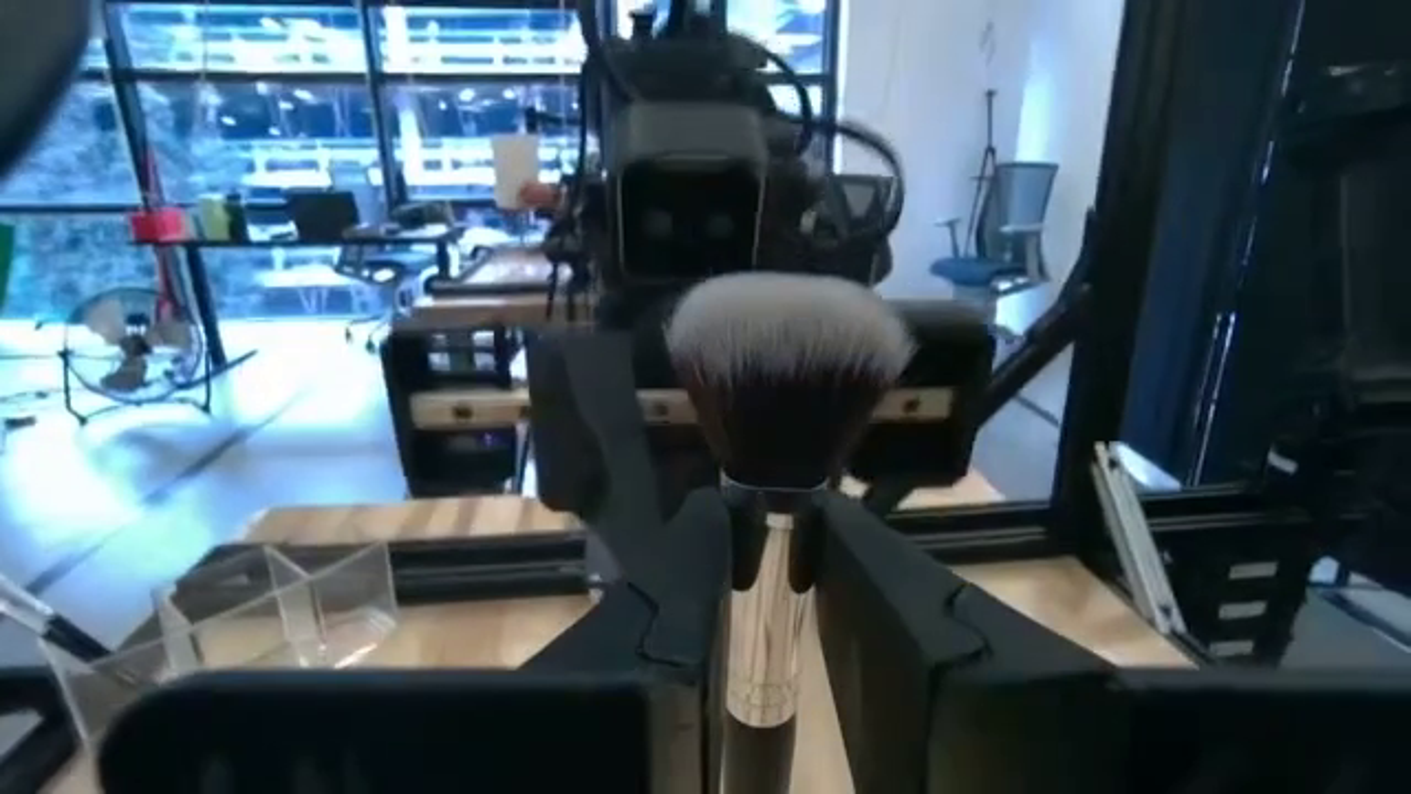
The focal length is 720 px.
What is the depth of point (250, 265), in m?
3.791
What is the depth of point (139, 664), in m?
0.416
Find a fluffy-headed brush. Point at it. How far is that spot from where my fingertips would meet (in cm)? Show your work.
Where the fingertips would meet: pixel (776, 529), depth ≈ 11.0 cm
Fluffy-headed brush: pixel (790, 345), depth ≈ 8.9 cm
Ahead = object depth - fingertip depth = 8.9 - 11.0 = -2.1 cm
Right of the fingertips ≈ 0.0 cm
Down from the fingertips ≈ -2.6 cm
Straight-line distance = √(ahead² + right² + down²) = √((-2.1)² + 0.0² + (-2.6)²) = 3.3 cm
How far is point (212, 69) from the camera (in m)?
3.651
